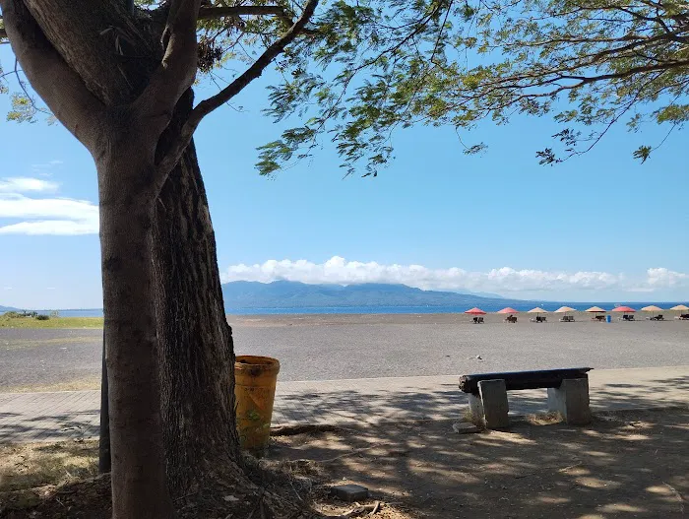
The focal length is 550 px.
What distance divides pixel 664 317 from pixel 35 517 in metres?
43.1

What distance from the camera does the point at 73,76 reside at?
3.40 metres

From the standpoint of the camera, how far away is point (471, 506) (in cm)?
421

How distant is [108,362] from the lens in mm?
2916

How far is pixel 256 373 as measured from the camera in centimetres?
561

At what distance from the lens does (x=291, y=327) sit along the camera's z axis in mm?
28781

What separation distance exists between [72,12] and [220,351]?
2493 mm

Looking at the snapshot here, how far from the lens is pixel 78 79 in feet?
11.2

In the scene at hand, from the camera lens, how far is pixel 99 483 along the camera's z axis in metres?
3.92

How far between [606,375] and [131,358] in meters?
10.4

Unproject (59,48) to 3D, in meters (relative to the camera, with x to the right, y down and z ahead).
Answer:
(-1.79, -1.33, 3.46)

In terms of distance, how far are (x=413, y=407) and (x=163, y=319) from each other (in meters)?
5.01

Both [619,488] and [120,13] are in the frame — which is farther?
[619,488]

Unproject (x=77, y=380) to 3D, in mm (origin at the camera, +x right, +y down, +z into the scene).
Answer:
(-5454, 2471, 11219)

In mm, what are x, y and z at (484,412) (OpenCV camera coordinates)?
(1686, 1834, 6609)

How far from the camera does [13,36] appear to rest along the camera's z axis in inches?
139

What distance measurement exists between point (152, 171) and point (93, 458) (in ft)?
12.3

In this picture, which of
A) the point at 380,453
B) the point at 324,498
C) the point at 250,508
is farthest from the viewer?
the point at 380,453

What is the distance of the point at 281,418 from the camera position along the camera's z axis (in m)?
7.39

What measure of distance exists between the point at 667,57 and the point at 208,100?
8.73 metres

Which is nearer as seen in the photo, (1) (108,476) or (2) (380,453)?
(1) (108,476)

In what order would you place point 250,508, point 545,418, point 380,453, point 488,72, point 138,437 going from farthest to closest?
point 488,72 → point 545,418 → point 380,453 → point 250,508 → point 138,437

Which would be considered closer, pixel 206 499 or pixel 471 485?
pixel 206 499
